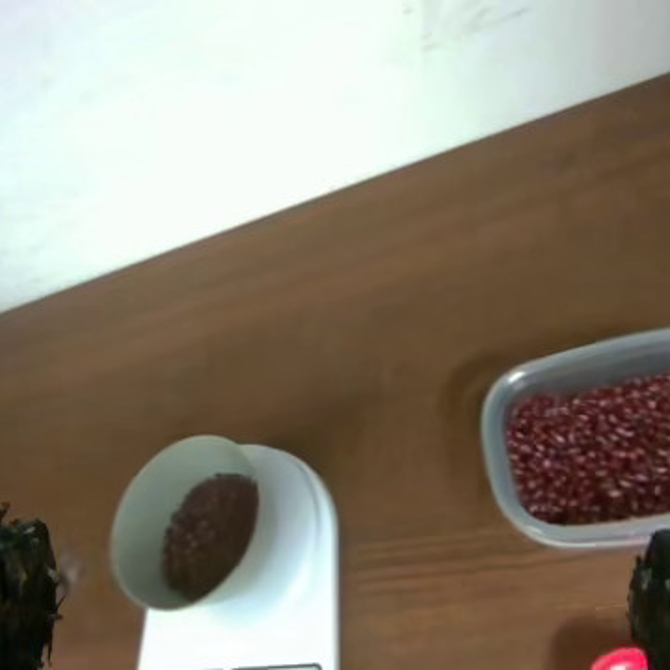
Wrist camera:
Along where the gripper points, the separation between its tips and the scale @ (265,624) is 22 cm.
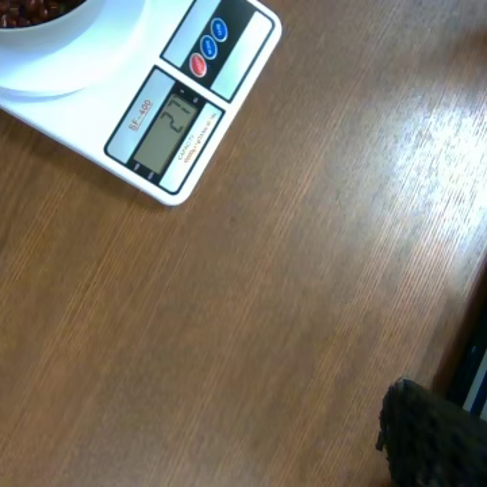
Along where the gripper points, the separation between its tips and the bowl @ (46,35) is 19 cm.
